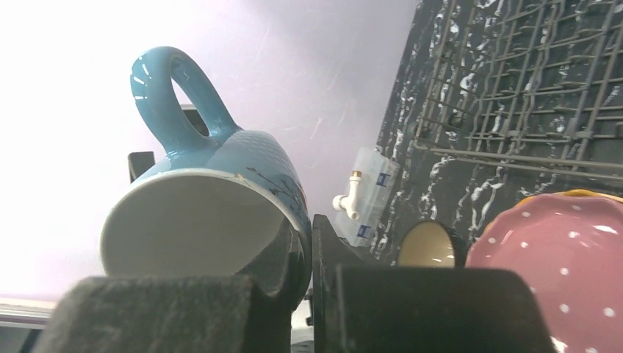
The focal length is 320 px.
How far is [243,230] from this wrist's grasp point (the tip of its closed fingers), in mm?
43

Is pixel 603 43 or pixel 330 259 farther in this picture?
pixel 603 43

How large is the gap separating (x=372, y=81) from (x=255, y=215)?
72.3 cm

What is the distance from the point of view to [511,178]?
0.404 metres

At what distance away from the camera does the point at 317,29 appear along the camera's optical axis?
0.761m

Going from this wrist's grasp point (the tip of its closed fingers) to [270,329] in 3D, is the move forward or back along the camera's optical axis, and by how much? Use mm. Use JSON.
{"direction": "back", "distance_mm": 103}

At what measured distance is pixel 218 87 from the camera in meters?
0.730

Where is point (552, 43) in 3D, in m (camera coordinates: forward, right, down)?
(0.391, 0.298, -0.169)

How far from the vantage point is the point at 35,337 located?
28.81 inches

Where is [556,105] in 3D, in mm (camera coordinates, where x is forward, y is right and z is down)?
(368, 286, -87)

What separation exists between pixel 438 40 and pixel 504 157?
347mm

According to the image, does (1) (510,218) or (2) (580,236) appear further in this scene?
(1) (510,218)

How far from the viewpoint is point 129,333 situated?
0.030 metres

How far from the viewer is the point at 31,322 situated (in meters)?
0.692

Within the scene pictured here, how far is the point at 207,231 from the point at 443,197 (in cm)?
44.1

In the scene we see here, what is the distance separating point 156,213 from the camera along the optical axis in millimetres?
139

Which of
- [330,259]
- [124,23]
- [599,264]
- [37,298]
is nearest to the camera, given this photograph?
[330,259]

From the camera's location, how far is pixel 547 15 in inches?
16.09

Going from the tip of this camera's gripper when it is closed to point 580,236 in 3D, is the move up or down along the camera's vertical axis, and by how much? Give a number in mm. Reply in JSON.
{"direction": "down", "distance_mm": 30}

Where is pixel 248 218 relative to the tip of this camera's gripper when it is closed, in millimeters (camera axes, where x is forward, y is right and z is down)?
(24, -33, 2)

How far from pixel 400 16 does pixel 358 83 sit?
203 mm

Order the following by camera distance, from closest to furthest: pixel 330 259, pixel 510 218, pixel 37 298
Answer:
1. pixel 330 259
2. pixel 510 218
3. pixel 37 298

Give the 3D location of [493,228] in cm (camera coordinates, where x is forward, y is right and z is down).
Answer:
(34.3, 19.6, 5.3)

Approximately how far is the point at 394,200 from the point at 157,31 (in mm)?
617

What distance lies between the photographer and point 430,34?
66.2 cm

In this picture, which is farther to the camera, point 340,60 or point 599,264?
point 340,60

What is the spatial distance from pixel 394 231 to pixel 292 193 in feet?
1.734
